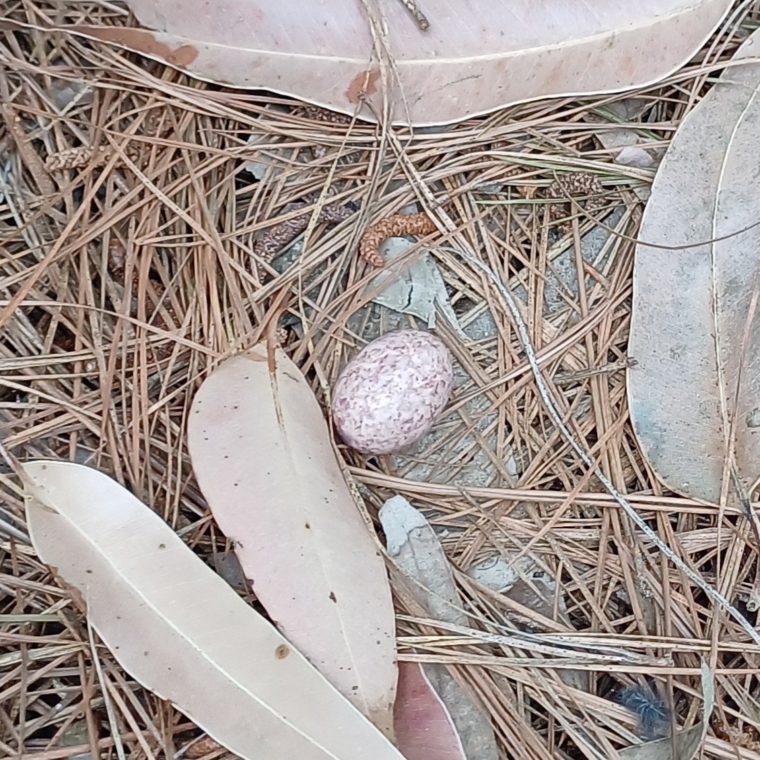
The small pine cone seen at (295, 229) — how wide is it in reality, in cm?
0.4 centimetres
The dry eucalyptus leaf seen at (297, 523): how wide?
1) 1.3 centimetres
2) 2.5 centimetres
3) 8.3 centimetres
4) 4.5 centimetres
2
What is the true 3D distance from the dry eucalyptus leaf seen at (297, 523) to the small pine cone seen at (295, 229)?
1) 6.5 centimetres
2) 23.8 centimetres
3) 45.6 centimetres
4) 12.4 centimetres
1
Length of the dry eucalyptus leaf seen at (297, 523)?
1) 15.7 centimetres
2) 7.8 centimetres
2
